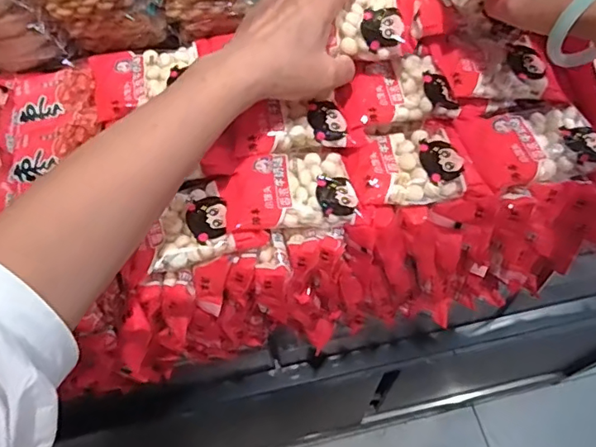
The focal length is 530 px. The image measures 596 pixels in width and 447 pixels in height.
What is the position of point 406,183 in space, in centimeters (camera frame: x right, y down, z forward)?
(8.6, -3.2, 42.1)

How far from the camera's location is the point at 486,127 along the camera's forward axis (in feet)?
1.42

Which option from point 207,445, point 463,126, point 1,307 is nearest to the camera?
point 1,307

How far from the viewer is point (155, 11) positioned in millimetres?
445

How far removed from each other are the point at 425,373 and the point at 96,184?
46.56 inches

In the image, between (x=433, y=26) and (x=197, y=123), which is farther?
(x=433, y=26)

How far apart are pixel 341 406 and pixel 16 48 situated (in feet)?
3.57

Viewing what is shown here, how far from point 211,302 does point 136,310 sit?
5.6cm

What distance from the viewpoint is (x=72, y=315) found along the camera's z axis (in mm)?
306

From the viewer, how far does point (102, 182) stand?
296mm

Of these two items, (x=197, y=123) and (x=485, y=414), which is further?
(x=485, y=414)

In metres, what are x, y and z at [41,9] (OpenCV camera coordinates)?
(-0.210, -0.176, 0.423)

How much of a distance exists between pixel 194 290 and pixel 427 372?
3.433 feet

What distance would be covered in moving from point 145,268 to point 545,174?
12.29 inches

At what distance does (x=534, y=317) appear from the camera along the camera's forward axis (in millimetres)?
726

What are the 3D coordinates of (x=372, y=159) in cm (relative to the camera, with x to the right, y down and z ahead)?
(5.9, -5.2, 42.1)

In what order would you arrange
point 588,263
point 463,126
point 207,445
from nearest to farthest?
point 463,126
point 588,263
point 207,445

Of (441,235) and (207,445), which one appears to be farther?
(207,445)

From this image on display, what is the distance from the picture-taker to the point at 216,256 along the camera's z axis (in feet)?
1.31

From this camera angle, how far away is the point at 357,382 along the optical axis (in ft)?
4.29

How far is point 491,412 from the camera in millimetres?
1310

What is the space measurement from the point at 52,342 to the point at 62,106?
257 mm

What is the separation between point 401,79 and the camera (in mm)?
442
